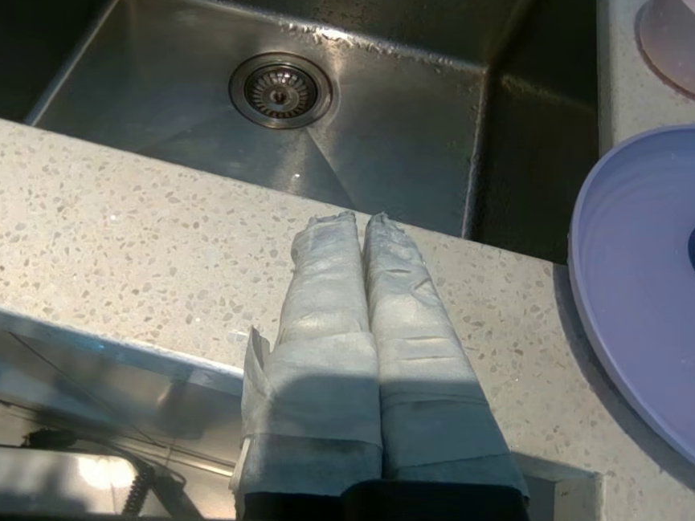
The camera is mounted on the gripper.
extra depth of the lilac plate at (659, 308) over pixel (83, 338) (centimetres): 4
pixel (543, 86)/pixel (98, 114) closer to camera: pixel (543, 86)
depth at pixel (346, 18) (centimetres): 63
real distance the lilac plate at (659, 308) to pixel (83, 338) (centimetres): 27
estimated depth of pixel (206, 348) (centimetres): 23
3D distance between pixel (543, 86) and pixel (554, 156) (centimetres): 10
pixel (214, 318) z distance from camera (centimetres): 23
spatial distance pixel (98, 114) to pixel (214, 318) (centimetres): 42
